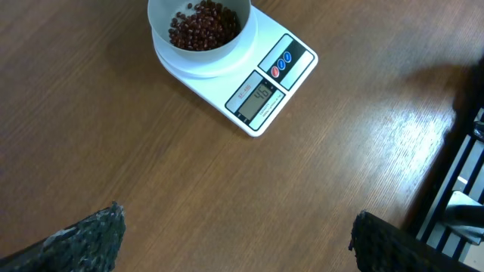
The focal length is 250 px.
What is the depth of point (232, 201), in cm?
32.1
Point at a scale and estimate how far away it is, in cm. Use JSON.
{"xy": [247, 83], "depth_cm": 33.3}
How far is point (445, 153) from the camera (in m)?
0.34
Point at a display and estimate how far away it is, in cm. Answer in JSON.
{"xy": [261, 94], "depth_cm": 33.3}
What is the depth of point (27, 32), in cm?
36.9
